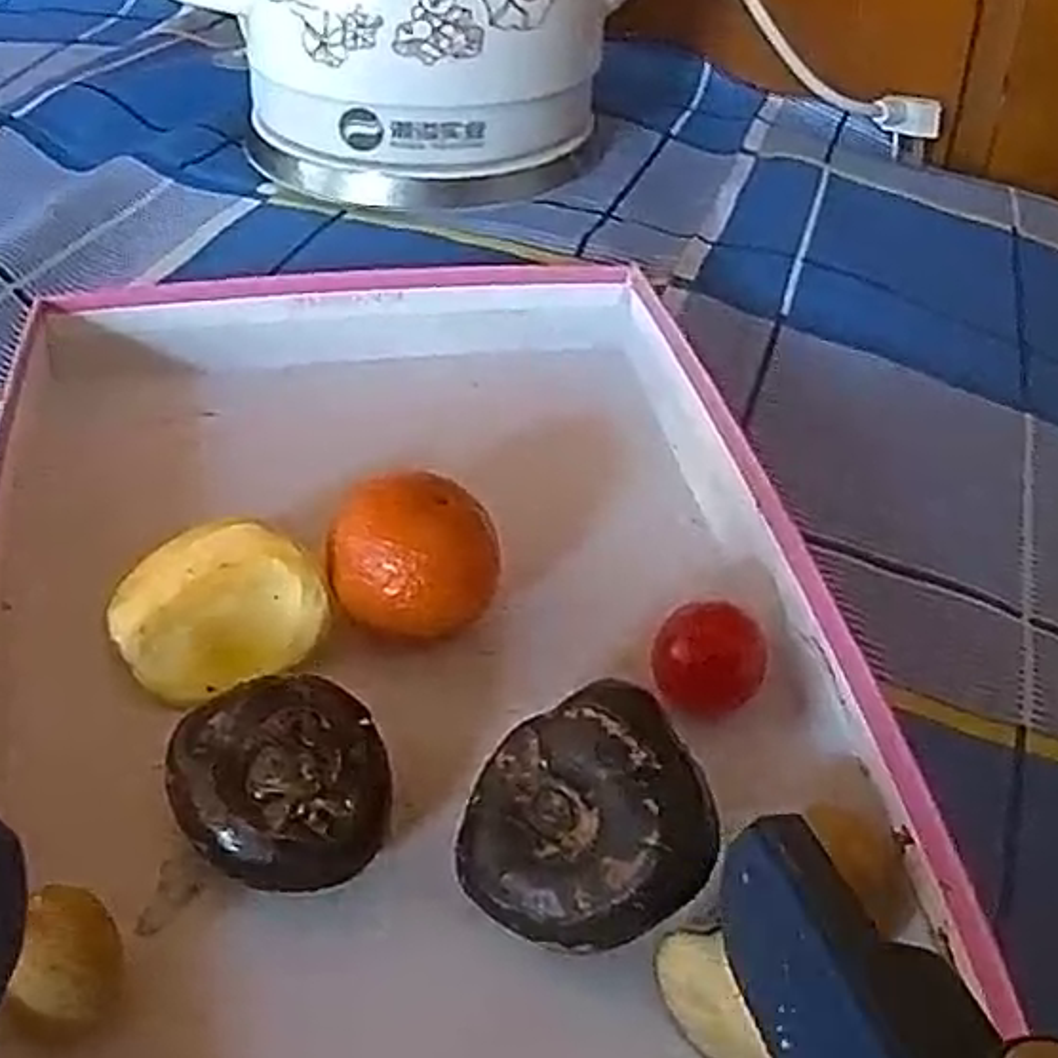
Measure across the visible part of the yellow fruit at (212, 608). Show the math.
True size ≈ 4.8 cm
Edges: (115, 644), (319, 570)
Size in the image = √((319 − 115)² + (644 − 570)²) = 217 px
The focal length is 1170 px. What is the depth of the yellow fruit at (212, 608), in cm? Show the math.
Distance = focal length × true size / size in the image = 1170 × 4.8 / 217 = 25.9 cm
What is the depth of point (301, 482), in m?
0.32
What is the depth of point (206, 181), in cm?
47.0
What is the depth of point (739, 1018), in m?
0.18
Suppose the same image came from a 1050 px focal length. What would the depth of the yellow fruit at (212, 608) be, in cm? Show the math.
Distance = focal length × true size / size in the image = 1050 × 4.8 / 217 = 23.2 cm
